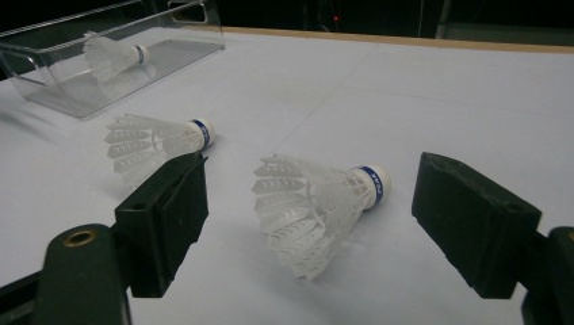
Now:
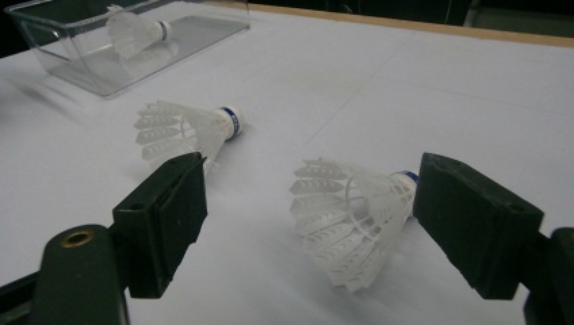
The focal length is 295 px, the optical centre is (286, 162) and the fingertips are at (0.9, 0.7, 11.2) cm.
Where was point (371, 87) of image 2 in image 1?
[338, 96]
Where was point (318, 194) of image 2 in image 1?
[281, 193]
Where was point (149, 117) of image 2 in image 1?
[119, 131]
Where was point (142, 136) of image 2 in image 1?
[114, 150]
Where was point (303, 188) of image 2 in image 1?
[265, 188]
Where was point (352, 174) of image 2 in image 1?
[306, 168]
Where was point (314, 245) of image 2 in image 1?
[279, 242]
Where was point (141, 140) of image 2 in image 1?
[113, 154]
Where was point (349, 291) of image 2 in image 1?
[308, 280]
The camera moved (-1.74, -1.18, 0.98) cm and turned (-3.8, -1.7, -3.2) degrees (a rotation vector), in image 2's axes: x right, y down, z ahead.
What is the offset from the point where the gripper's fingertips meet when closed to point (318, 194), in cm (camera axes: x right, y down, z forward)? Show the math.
Same point in image 1: (281, 193)
Lens distortion: small
With the camera's turn undone = (281, 193) rotated by (3.8, 1.7, 3.2) degrees = (289, 173)
Parallax in x = 289 - 318 = -29 px
Pixels from centre = 289 - 286 = 3 px
Depth = (focal length * move right - pixels from centre * move ahead) / parallax = (295 * (-1.74) - 3 * 0.98) / (-29) = (-513.3 - 2.94) / (-29) = -516.24 / (-29) = 17.8 cm
Right of the camera = (x - centre x) * depth / focal length = (318 - 286) * 17.8 / 295 = 1.9 cm
Down from the camera = (y - centre y) * depth / focal length = (194 - 162) * 17.8 / 295 = 1.9 cm
Offset = (right, down, depth) - fingertips = (1.9, 1.9, 17.8) - (0.9, 0.7, 11.2) = (1.0, 1.2, 6.6) cm
Would closing now pinch that exact spot? no
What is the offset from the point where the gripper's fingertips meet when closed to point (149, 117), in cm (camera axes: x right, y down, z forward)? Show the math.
Same point in image 1: (119, 131)
Lens distortion: small
With the camera's turn undone = (119, 131) rotated by (3.8, 1.7, 3.2) degrees = (131, 103)
Parallax in x = 131 - 149 = -18 px
Pixels from centre = 131 - 286 = -155 px
Depth = (focal length * move right - pixels from centre * move ahead) / parallax = (295 * (-1.74) - (-155) * 0.98) / (-18) = (-513.3 - (-151.9)) / (-18) = -361.4 / (-18) = 20.1 cm
Right of the camera = (x - centre x) * depth / focal length = (149 - 286) * 20.1 / 295 = -9.3 cm
Down from the camera = (y - centre y) * depth / focal length = (117 - 162) * 20.1 / 295 = -3.1 cm
Offset = (right, down, depth) - fingertips = (-9.3, -3.1, 20.1) - (0.9, 0.7, 11.2) = (-10.2, -3.8, 8.9) cm
Would closing now pinch that exact spot? no
